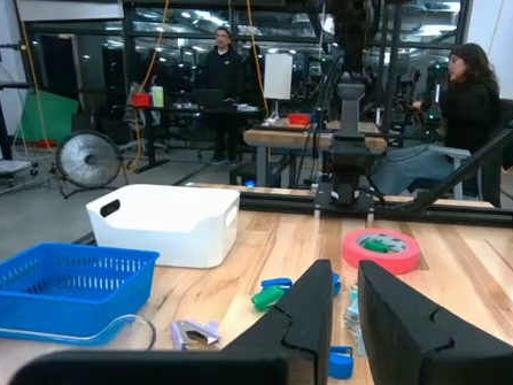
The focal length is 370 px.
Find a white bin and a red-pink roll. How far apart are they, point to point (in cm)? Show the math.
White bin: at (184, 233), depth ≈ 50.1 cm
Red-pink roll: at (399, 262), depth ≈ 53.1 cm
Difference in the image plane ≈ 30.1 cm
Depth difference = 53.1 − 50.1 = 3.0 cm
Distance = √(difference in the image plane² + depth difference²) = √(30.1² + 3.0²) = 30.2 cm
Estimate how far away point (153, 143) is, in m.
4.31
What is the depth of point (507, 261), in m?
0.59
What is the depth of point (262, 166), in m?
2.08
